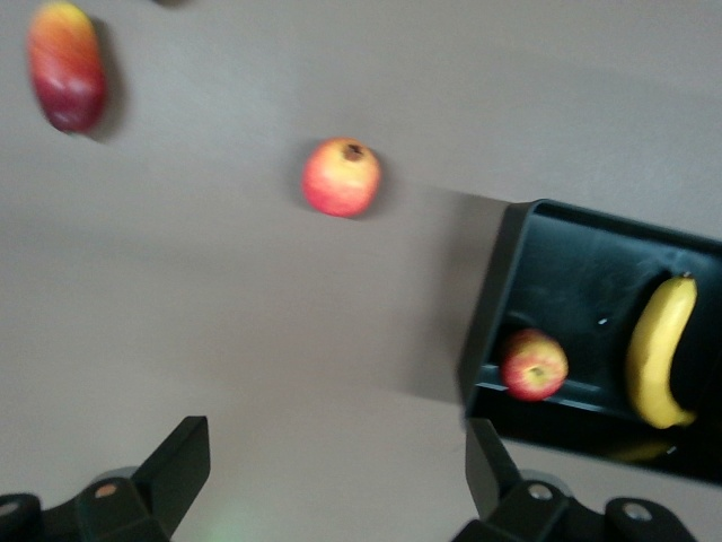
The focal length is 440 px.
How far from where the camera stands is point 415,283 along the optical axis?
51.1 cm

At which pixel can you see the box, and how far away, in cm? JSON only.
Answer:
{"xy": [495, 295], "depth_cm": 43.0}

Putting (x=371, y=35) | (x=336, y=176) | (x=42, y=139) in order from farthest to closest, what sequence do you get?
(x=42, y=139), (x=371, y=35), (x=336, y=176)

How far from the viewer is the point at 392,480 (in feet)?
1.879

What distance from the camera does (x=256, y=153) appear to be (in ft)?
1.577

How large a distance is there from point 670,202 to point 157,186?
574 millimetres

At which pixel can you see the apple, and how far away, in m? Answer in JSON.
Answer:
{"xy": [535, 364], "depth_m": 0.458}

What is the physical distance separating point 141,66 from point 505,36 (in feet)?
1.265

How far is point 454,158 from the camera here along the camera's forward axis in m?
0.476

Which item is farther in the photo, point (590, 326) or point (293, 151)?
point (590, 326)

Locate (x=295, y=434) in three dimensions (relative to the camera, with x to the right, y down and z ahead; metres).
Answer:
(-0.090, 0.203, 0.561)

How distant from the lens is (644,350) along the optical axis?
0.483 metres

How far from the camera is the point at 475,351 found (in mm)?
460

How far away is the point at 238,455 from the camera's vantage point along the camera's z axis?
22.48 inches

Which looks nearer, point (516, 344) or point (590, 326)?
point (516, 344)

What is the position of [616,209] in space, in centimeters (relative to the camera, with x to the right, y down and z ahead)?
(28.0, -7.4, 48.3)

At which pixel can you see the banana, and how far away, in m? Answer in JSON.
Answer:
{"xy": [661, 357], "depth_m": 0.478}

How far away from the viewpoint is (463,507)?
58.0 centimetres

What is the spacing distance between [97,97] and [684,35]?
0.598 meters

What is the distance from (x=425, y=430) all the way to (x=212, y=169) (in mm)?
406
